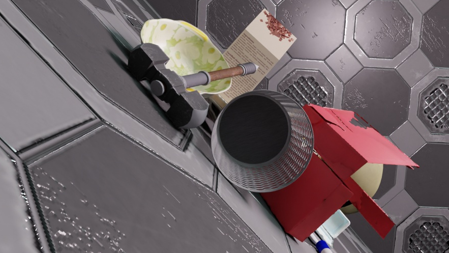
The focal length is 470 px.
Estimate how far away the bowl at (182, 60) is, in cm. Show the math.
Opposite edges: (150, 19), (223, 92)
True span ≈ 19.0 cm
Apparent span = sqrt((223 - 150)^2 + (92 - 19)^2) = 103 px
Distance from the camera = focal length * true span / apparent span = 470 * 19.0 / 103 = 86.7 cm
